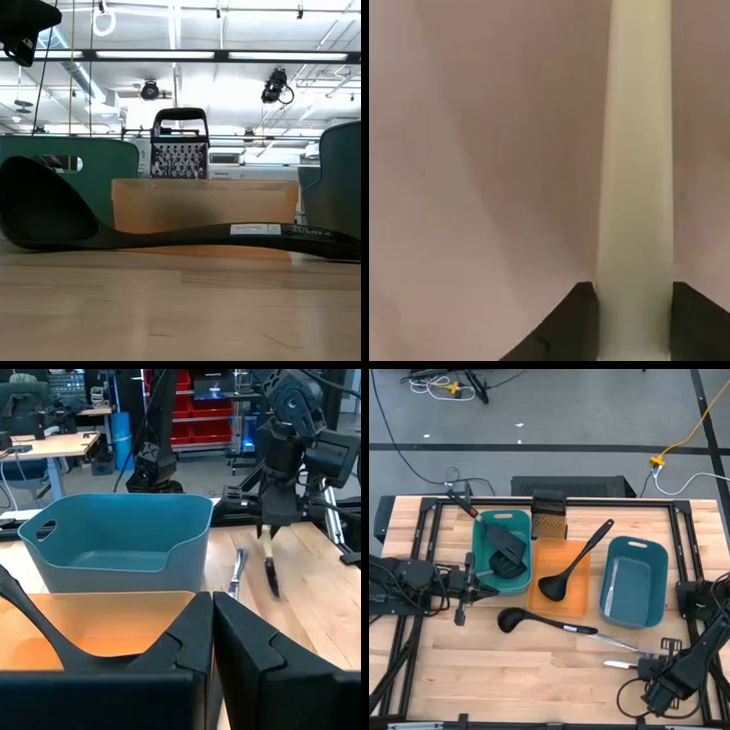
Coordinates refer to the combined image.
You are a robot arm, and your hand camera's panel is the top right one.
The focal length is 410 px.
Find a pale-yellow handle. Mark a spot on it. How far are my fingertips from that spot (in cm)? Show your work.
Where the fingertips would meet: at (639, 298), depth ~ 10.9 cm
Pale-yellow handle: at (636, 189), depth ~ 9.1 cm
Forward = object depth - fingertip depth = 9.1 - 10.9 = -1.8 cm
Right of the fingertips ~ -0.2 cm
Down from the fingertips ~ -2.7 cm
Straight-line distance = sqrt(forward**2 + right**2 + down**2) = sqrt((-1.8)**2 + (-0.2)**2 + (-2.7)**2) = 3.3 cm
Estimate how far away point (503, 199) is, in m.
0.103
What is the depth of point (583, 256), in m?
0.113
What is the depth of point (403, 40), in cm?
8.4
